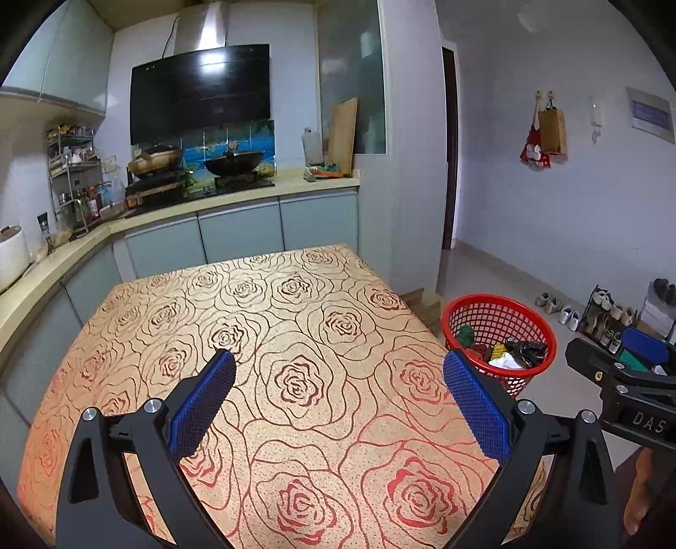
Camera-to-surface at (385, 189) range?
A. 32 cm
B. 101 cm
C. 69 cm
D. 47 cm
B
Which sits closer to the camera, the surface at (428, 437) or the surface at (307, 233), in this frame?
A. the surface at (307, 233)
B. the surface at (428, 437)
B
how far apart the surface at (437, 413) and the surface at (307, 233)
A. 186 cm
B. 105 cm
B
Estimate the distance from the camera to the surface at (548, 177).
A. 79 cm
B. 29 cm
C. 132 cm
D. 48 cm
C
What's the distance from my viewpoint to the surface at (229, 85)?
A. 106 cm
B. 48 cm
A
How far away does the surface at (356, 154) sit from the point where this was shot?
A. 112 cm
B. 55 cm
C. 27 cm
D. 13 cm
A
